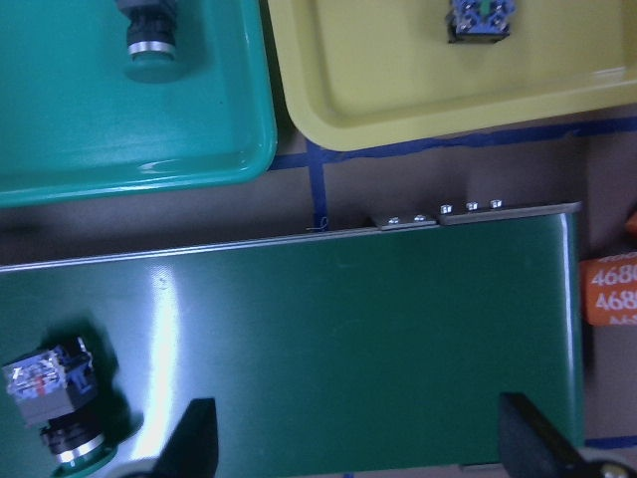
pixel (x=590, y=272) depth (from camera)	0.306 m
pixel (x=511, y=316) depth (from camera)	0.269 m
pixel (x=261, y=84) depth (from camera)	0.297 m
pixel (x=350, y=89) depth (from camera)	0.317 m
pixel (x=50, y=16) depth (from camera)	0.317 m
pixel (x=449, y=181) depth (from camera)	0.326 m
